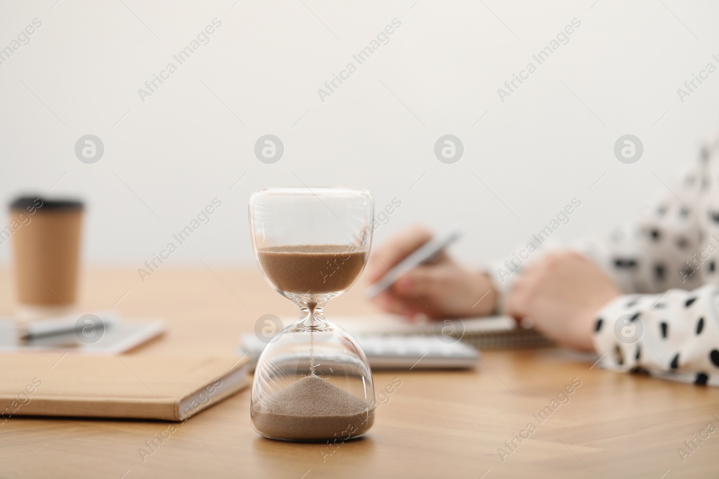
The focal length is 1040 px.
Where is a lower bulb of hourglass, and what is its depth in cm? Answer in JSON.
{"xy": [312, 384], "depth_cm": 67.8}
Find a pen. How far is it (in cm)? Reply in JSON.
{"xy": [413, 261], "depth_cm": 104.9}
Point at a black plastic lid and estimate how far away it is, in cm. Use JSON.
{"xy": [45, 203], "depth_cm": 102.2}
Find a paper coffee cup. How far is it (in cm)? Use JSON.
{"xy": [45, 252], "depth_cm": 102.3}
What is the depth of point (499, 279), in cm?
105.8
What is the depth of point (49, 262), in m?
1.025
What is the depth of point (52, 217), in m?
1.022
